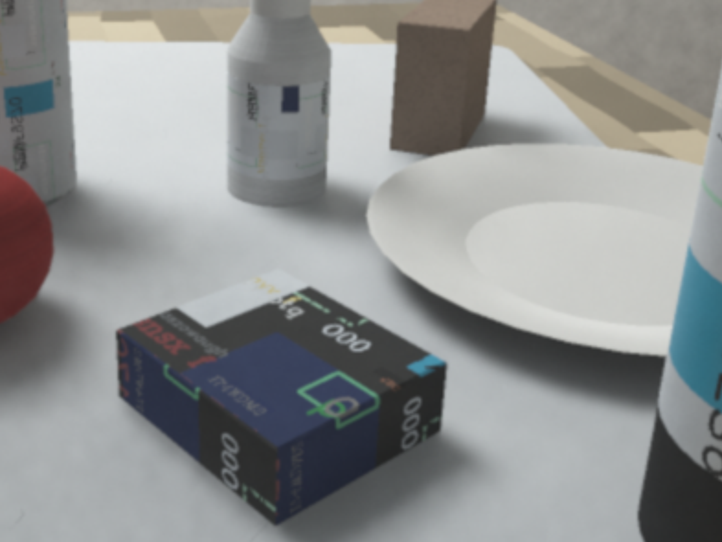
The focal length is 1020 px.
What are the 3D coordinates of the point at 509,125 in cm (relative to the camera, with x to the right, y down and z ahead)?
(9.3, -9.2, 64.2)

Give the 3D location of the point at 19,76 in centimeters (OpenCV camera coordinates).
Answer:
(-15.7, -8.9, 45.3)

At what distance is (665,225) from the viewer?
507mm

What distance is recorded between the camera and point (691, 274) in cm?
27.5

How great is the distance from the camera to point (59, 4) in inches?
18.11

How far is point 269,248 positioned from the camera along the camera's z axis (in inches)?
18.46

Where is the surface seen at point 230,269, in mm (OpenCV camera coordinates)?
(-58, -1, 449)

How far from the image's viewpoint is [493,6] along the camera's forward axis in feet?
2.02

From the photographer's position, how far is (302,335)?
0.35 meters

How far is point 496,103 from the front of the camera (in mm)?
682

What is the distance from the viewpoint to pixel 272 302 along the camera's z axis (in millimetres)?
367

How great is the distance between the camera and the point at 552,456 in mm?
345
